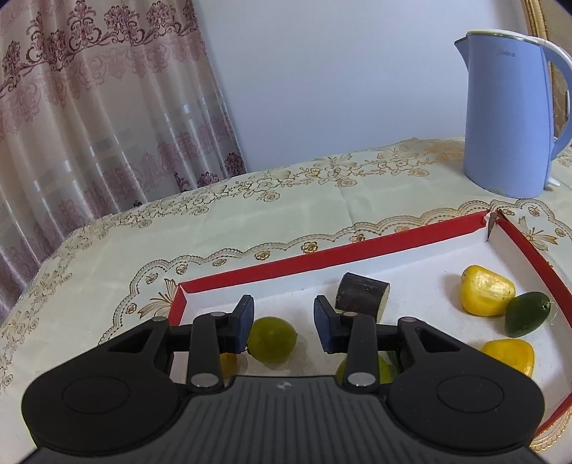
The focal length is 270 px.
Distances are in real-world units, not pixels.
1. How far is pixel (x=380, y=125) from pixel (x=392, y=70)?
0.243 metres
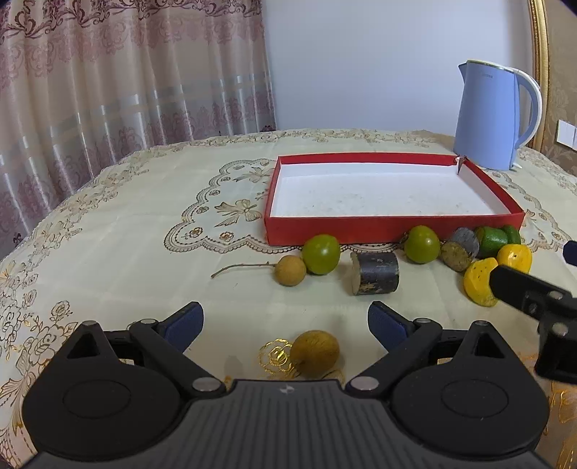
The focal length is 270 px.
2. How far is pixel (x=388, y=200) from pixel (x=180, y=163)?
0.437 metres
